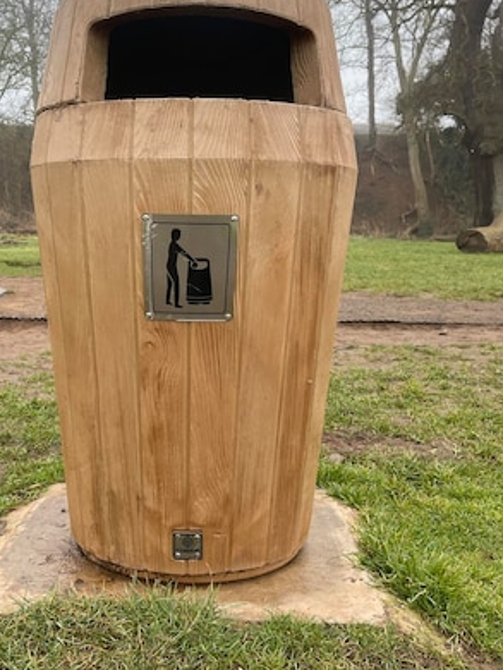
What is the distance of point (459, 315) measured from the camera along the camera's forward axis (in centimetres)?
687

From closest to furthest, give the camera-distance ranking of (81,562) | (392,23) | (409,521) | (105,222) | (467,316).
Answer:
(105,222) → (81,562) → (409,521) → (467,316) → (392,23)

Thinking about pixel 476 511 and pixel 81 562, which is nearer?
pixel 81 562

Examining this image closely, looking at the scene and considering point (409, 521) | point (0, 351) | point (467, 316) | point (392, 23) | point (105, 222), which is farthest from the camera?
point (392, 23)

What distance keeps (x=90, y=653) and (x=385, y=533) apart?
1061 mm

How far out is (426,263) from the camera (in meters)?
11.5

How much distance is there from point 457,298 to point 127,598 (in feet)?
22.4

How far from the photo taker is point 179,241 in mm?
1665

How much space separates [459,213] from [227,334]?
2119 centimetres

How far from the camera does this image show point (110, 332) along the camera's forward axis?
5.77 ft

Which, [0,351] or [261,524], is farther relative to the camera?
[0,351]

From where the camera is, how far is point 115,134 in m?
1.64

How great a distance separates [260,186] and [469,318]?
17.6ft

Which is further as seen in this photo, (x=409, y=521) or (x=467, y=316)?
(x=467, y=316)

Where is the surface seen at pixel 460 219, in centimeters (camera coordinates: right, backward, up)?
(616, -2148, 345)

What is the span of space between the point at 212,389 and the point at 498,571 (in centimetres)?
104

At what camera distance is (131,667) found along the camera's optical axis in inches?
61.6

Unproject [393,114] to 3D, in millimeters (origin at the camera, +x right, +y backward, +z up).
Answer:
(4576, -23072, 7124)

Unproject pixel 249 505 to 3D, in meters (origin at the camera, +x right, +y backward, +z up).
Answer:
(-0.01, -1.92, -0.45)

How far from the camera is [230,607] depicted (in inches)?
72.4

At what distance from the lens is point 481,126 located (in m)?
16.7

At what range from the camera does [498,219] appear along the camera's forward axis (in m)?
15.9

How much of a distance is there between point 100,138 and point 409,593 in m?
1.44
